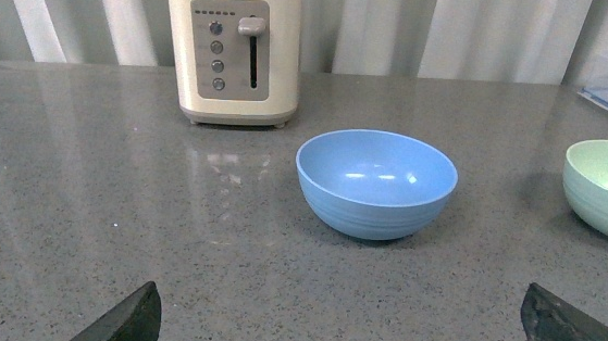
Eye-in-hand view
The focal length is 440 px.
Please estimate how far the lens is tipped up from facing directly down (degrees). Approx. 62 degrees.
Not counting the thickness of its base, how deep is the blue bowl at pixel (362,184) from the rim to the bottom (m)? Approx. 0.054 metres.
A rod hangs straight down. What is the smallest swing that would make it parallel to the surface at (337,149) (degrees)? Approx. 19 degrees.
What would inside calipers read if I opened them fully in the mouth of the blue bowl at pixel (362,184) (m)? Approx. 0.132 metres.
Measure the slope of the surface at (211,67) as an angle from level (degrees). Approx. 89 degrees.
